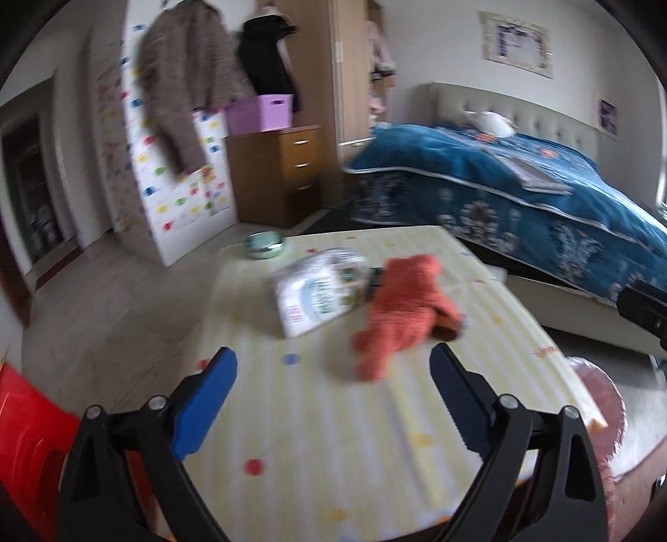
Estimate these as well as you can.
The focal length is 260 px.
1. distance from camera to the spot at 216,361? [millimeters] Just the number.
95
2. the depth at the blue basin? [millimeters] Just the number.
no blue basin in view
3. Point to the green round tin, then give the depth in millimeters.
264,244, 412mm
